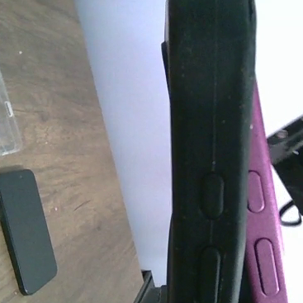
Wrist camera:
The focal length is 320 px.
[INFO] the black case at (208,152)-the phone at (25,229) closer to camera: The black case
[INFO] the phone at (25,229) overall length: 15 cm
